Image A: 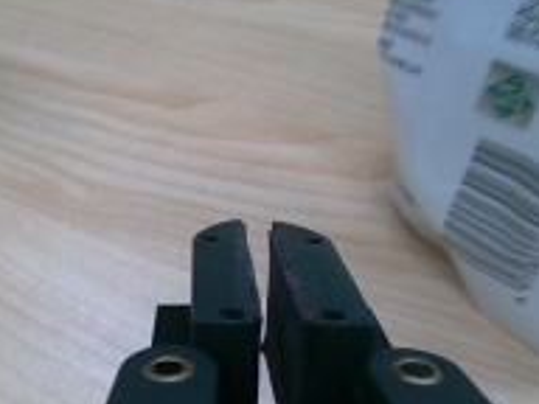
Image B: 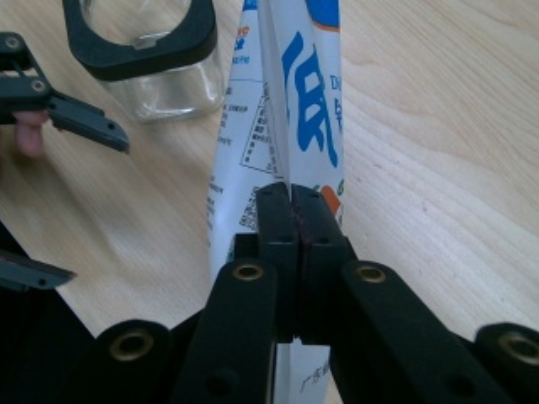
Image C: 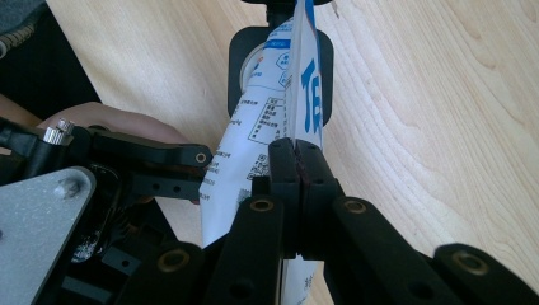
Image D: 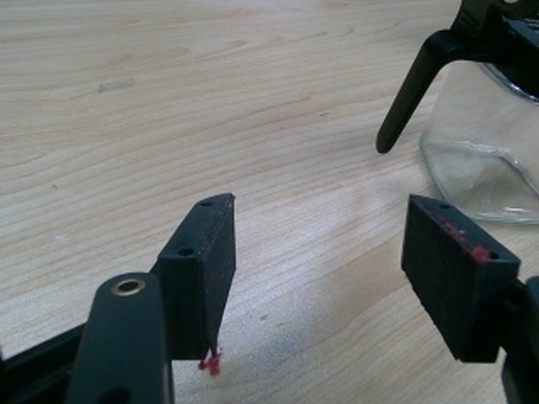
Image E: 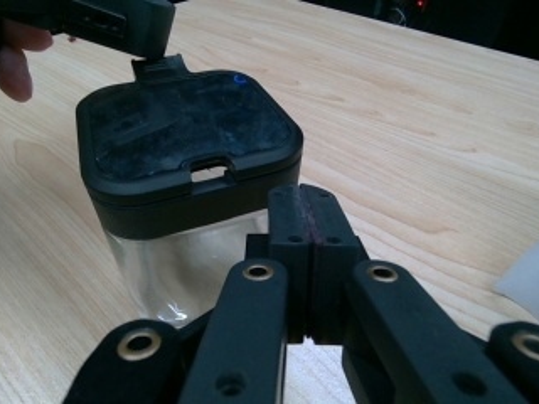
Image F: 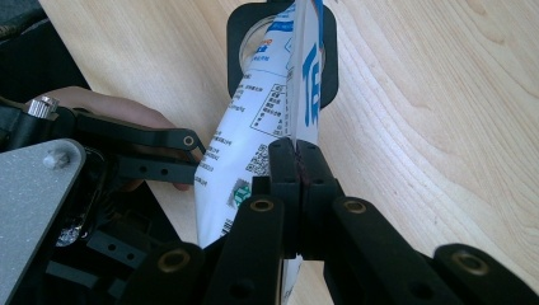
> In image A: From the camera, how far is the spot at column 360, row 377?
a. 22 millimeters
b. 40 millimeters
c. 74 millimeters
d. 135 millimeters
c. 74 millimeters
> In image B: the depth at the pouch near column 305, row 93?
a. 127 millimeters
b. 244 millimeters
a. 127 millimeters
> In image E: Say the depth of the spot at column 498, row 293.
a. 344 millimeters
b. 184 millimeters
b. 184 millimeters
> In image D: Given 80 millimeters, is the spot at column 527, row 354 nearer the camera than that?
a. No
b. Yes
b. Yes
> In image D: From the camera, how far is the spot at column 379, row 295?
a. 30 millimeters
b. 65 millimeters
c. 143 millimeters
c. 143 millimeters
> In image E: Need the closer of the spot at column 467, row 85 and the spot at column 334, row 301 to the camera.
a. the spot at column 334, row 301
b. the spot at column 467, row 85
a. the spot at column 334, row 301
